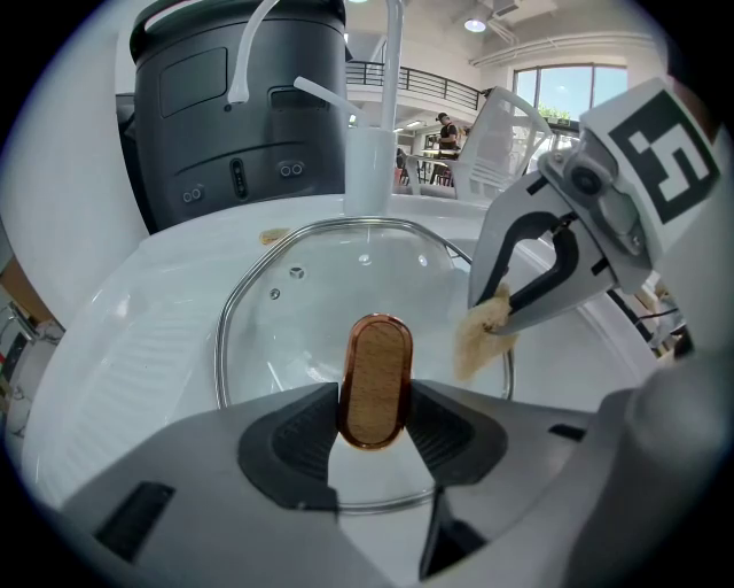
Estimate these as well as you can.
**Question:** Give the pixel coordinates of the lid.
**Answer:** (301, 316)

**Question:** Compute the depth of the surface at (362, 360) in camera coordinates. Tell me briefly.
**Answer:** Seen from the camera, the surface at (362, 360) lies at a depth of 0.093 m.

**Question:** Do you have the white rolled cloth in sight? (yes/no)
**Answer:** No.

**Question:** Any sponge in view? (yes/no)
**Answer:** Yes.

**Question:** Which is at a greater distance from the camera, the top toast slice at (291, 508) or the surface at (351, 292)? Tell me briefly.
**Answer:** The camera can't see the top toast slice from here.

